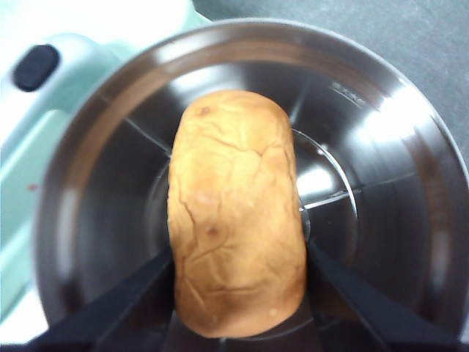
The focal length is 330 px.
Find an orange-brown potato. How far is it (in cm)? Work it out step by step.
Pixel: (235, 212)
Endpoints: (222, 90), (246, 337)
Span in the image = sqrt((246 - 222)**2 + (337 - 90)**2) = 248 px
Physical span ~ 8.2 cm
Depth = focal length * physical span / span in the image = 330 * 8.2 / 248 = 10.9 cm
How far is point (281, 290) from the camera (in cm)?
10.0
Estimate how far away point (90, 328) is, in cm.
7.1
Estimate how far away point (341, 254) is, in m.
0.169
